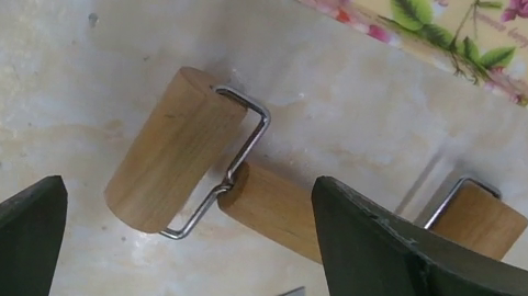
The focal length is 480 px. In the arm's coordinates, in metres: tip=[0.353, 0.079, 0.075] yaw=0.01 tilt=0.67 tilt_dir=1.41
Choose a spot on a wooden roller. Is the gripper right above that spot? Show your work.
Wooden roller: pixel (190, 128)
Spot straight below the gripper: (180, 160)
Gap right in the picture ≈ 0.003 m
Gap up in the picture ≈ 0.013 m
Picture right, in the arm's axes = (cos(yaw), sin(yaw)) = (cos(0.01), sin(0.01)) = (1.000, 0.010)
Picture up, in the arm's axes = (-sin(yaw), cos(yaw)) = (-0.010, 1.000)
Move = gap right · picture right + gap up · picture up = 0.003 · (1.000, 0.010) + 0.013 · (-0.010, 1.000) = (0.003, 0.013) m
New position = tip + move = (0.353, 0.079) + (0.003, 0.013) = (0.356, 0.092) m
Distance to move = √(0.003² + 0.013²) = 0.013 m
Lined up (within 0.02 m)? 0.013 < 0.02, so yes
